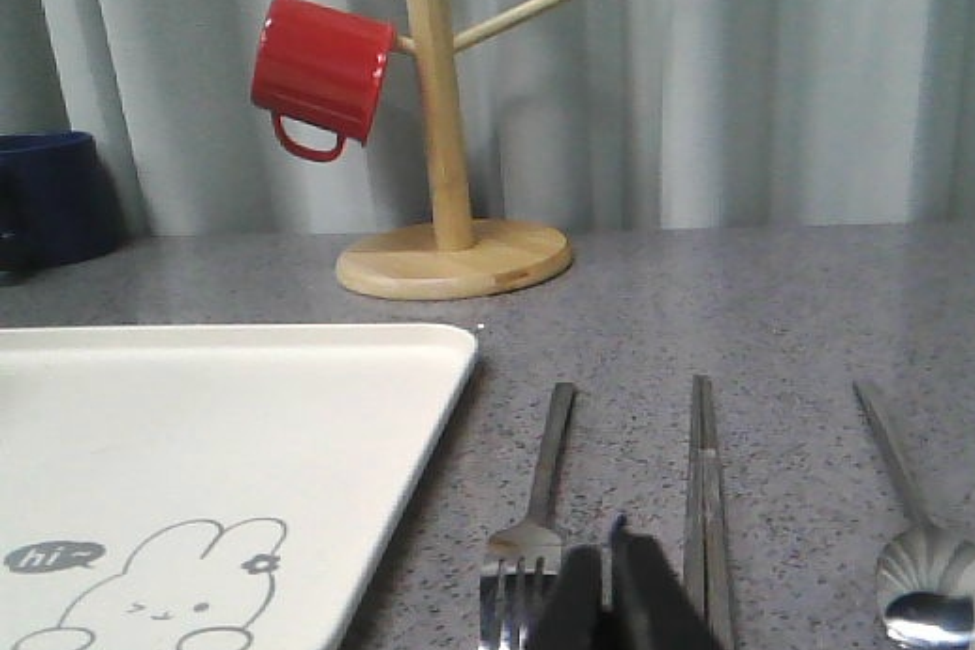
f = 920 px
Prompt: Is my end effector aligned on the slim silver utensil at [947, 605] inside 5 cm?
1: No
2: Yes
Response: 1

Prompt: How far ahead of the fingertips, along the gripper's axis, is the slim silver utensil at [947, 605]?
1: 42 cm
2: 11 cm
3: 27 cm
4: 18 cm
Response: 2

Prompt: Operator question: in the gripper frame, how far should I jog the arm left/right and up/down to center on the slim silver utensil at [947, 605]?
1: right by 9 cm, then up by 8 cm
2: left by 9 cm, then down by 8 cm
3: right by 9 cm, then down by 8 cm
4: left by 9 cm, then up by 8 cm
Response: 3

